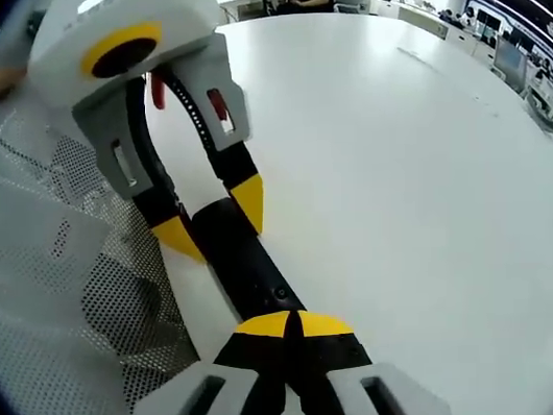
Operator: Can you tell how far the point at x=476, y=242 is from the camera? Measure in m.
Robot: Around 0.139 m.
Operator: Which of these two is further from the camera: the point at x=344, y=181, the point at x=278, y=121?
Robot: It's the point at x=278, y=121.
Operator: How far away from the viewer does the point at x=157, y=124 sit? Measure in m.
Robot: The camera is 0.253 m from the point at x=157, y=124.
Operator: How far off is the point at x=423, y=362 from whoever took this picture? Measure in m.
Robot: It's roughly 0.101 m from the lens.
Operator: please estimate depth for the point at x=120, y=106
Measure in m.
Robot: Approximately 0.081 m.
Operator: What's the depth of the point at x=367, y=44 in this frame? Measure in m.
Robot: About 0.380 m from the camera.
